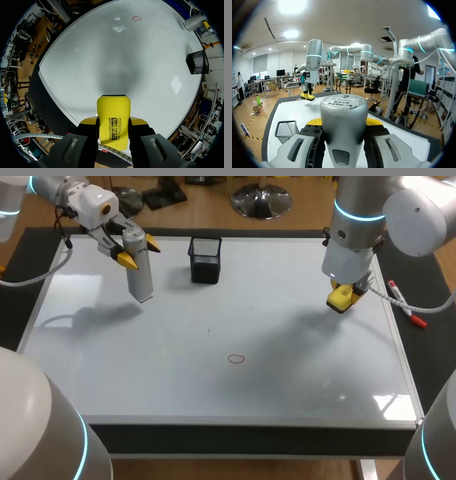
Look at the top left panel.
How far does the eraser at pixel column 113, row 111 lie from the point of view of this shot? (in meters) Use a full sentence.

The distance from the camera to the eraser at pixel column 113, row 111 is 0.094 m.

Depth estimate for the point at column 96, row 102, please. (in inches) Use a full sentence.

In this image, the depth of the point at column 96, row 102 is roughly 7.0 in.

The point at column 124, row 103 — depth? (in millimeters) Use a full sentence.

The point at column 124, row 103 is at a depth of 94 mm.

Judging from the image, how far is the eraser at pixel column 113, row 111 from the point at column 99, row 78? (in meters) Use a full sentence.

From the eraser at pixel column 113, row 111 to the point at column 99, row 78 it is 0.101 m.

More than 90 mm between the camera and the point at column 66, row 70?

Yep.

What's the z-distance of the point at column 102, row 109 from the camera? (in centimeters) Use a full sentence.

The camera is separated from the point at column 102, row 109 by 9.4 cm.

